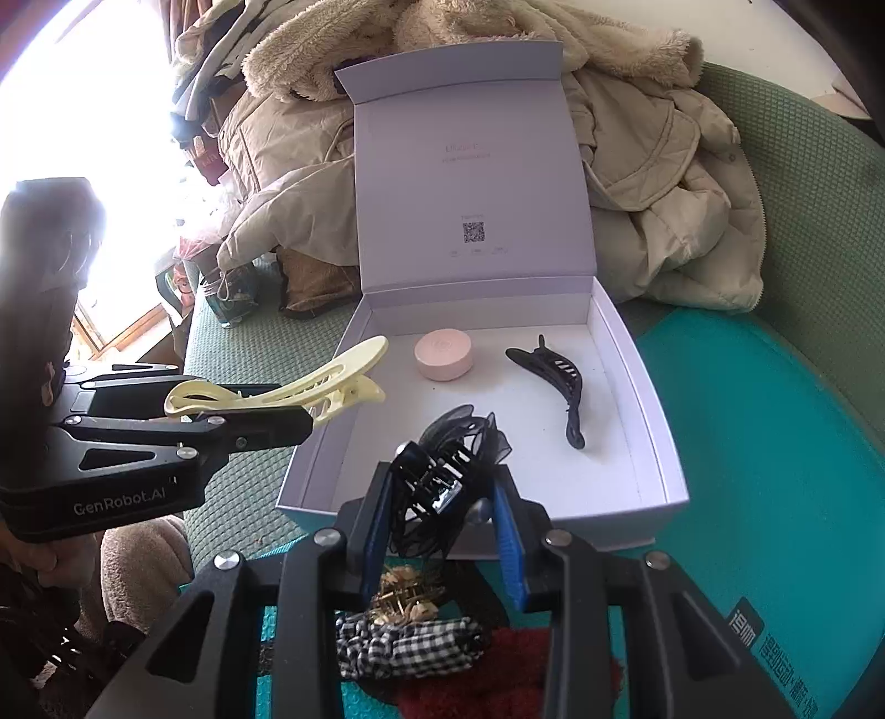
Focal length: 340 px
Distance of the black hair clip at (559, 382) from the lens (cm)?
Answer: about 25.5 cm
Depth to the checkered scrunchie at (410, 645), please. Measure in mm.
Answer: about 117 mm
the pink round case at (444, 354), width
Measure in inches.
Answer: about 1.9 in
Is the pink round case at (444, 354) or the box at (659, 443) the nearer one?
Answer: the box
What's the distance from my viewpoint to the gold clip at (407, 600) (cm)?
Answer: about 15.7 cm
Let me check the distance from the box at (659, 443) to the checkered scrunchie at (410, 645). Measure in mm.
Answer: about 173 mm
